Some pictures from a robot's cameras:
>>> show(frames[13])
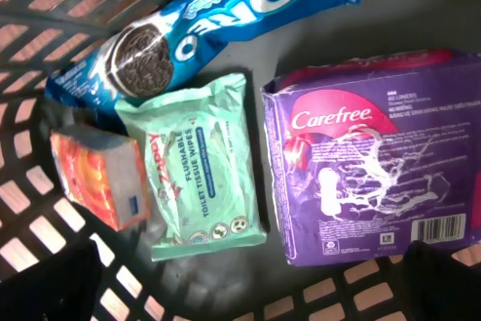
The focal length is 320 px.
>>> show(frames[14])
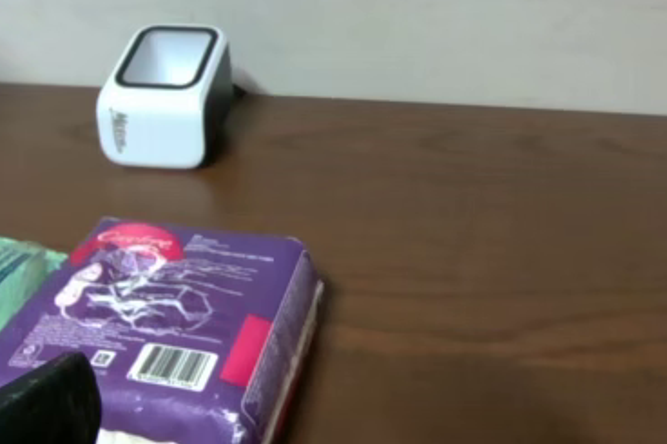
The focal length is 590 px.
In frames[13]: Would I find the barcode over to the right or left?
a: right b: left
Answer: a
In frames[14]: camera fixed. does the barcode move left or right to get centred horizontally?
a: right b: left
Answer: a
